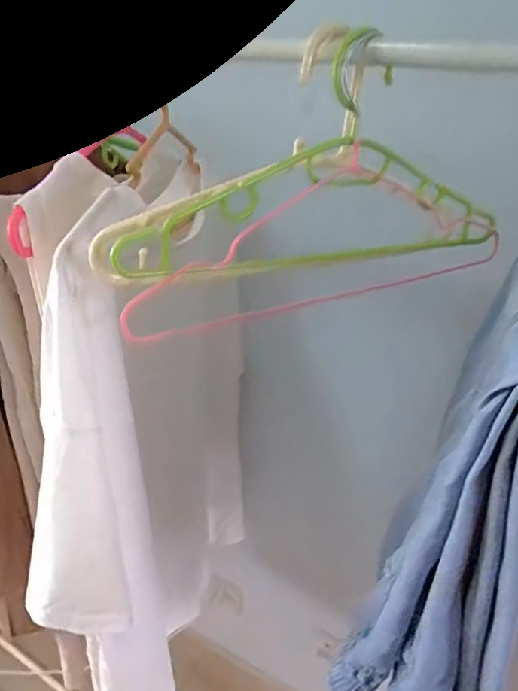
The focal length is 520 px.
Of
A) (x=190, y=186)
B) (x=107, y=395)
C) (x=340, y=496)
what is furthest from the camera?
(x=340, y=496)

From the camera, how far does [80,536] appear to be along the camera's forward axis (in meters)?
0.428

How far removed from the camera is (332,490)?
0.759 metres

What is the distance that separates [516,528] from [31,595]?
1.331ft

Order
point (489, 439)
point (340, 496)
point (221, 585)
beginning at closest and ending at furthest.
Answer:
point (489, 439) < point (340, 496) < point (221, 585)

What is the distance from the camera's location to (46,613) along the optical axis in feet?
1.503

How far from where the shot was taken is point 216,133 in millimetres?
779

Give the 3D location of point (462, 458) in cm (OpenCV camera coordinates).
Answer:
(12.6, 6.9, 32.0)

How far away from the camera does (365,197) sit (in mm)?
631

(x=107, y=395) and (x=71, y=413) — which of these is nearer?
(x=71, y=413)

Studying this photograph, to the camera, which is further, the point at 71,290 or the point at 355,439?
the point at 355,439

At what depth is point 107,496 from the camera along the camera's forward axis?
0.447 metres

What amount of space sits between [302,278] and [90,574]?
0.467m

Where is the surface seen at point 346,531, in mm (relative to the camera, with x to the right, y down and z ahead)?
(128, 270, 754)

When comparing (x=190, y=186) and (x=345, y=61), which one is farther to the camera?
(x=190, y=186)

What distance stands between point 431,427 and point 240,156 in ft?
1.572

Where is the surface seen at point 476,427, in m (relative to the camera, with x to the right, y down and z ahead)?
(0.128, 0.048, 0.304)

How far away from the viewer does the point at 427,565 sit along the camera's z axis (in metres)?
0.371

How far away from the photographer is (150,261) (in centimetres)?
39.1

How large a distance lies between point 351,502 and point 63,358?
0.504 m

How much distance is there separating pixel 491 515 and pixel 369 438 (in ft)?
1.328

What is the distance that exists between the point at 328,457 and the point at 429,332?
0.240m

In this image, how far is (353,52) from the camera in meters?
0.384
